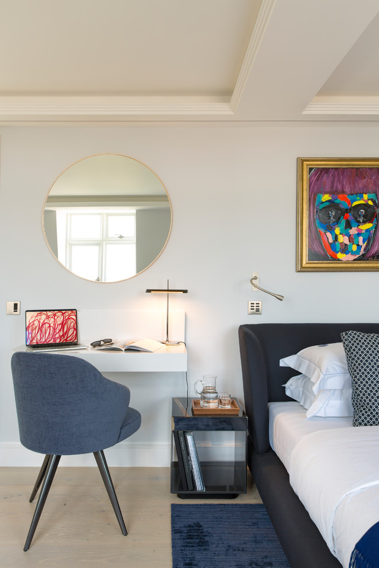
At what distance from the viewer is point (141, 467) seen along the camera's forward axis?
2742 millimetres

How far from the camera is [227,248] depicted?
281cm

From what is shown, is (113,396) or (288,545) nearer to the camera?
(288,545)

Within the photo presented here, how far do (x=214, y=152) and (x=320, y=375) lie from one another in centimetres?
163

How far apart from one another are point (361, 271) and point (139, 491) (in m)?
2.02

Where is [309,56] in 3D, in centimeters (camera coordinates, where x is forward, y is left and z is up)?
(196, -58, 109)

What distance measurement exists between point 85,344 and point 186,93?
178 cm

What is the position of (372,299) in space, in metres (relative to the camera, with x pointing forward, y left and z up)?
(2.83, -1.27, -0.11)

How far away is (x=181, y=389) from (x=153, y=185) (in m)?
1.42

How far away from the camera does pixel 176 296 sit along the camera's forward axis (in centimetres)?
281

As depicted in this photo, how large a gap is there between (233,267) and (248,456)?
3.94 feet

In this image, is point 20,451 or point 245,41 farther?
point 20,451

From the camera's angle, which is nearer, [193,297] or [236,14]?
[236,14]

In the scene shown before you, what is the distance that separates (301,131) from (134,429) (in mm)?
2212

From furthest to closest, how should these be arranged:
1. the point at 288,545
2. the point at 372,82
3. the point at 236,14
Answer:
1. the point at 372,82
2. the point at 236,14
3. the point at 288,545

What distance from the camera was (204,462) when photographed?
8.27 ft

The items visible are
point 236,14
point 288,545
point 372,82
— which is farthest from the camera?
point 372,82

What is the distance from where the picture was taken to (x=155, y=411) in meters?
2.80

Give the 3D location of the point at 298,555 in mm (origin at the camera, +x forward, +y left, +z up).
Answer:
(1456, -389, -968)

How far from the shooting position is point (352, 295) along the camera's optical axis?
282cm

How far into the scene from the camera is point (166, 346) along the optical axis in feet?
8.54

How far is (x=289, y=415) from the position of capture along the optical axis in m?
2.19

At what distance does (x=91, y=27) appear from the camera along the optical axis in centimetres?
197
